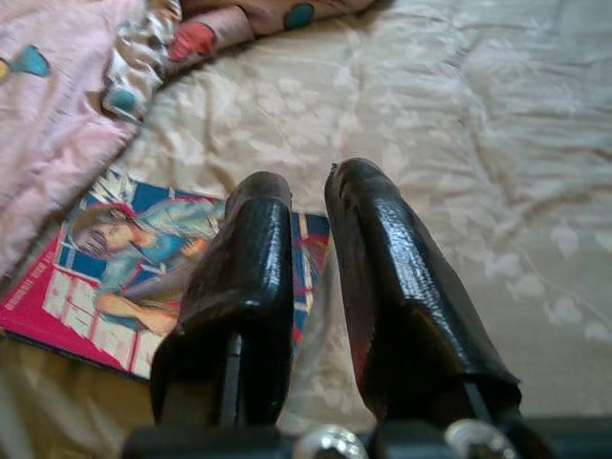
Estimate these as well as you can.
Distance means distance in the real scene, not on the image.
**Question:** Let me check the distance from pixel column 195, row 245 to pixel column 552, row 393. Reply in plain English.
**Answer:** It's about 26.1 centimeters.

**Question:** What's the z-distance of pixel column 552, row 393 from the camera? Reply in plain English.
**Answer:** Close to 23.4 centimeters.

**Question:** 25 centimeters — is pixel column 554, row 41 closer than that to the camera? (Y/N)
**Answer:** N.

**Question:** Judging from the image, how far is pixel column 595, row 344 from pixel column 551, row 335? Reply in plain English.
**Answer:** Somewhere around 2.7 centimeters.

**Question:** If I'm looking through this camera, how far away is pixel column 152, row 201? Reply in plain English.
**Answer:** I'd say 32.2 centimeters.

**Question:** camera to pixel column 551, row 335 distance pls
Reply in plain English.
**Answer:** Somewhere near 25.8 centimeters.

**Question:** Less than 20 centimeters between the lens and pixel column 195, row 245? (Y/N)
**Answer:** N.

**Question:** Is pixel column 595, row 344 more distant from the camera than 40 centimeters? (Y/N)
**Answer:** N.

